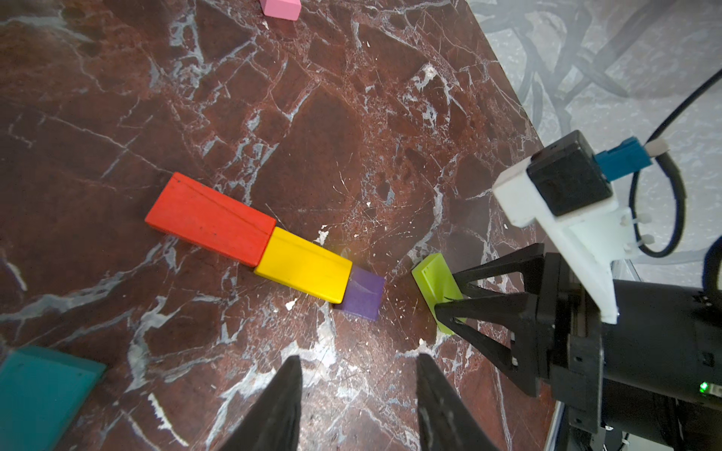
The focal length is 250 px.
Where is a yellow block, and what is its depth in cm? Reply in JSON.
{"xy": [305, 267], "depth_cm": 16.5}
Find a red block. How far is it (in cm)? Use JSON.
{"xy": [210, 218], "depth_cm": 14.4}
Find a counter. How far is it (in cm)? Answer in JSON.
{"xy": [352, 136], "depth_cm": 22.4}
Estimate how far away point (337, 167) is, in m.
0.210
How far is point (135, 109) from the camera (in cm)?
14.9
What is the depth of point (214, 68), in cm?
17.6
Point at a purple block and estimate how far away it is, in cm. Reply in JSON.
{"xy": [361, 292], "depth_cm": 18.1}
